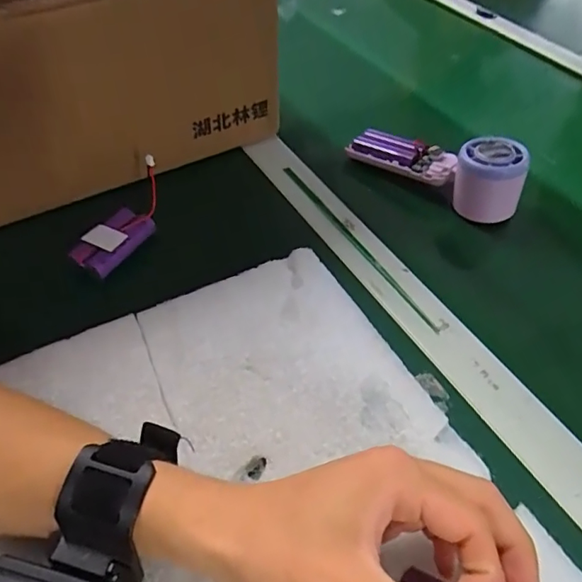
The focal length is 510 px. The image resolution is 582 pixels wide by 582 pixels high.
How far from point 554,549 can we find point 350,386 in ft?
0.446

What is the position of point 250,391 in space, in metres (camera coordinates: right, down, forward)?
(-0.025, 0.063, 0.319)

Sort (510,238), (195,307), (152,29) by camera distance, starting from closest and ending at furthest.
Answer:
(195,307)
(152,29)
(510,238)

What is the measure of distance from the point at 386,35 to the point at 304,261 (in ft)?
2.990

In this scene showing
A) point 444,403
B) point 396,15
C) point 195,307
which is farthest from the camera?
point 396,15

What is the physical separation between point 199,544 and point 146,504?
0.030m

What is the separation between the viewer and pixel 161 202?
1.516 ft

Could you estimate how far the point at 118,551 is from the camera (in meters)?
0.222

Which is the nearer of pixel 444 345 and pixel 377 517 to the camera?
pixel 377 517

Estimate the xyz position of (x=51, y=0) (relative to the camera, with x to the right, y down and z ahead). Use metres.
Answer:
(-0.154, -0.187, 0.330)

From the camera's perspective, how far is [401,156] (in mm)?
473

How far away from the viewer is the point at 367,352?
339 millimetres

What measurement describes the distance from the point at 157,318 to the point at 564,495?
10.83 inches

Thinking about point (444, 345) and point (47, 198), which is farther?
point (47, 198)

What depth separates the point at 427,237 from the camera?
1.713 feet

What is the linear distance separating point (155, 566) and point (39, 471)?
0.075 meters

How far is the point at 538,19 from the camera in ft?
4.248

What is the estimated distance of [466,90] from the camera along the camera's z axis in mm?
1168

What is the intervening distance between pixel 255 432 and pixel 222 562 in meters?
0.104

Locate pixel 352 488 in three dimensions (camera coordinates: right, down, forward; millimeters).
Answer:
(24, 79, 204)

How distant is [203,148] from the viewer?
500 millimetres

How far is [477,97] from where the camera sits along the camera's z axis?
115.4 cm

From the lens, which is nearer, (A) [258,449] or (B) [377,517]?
(B) [377,517]
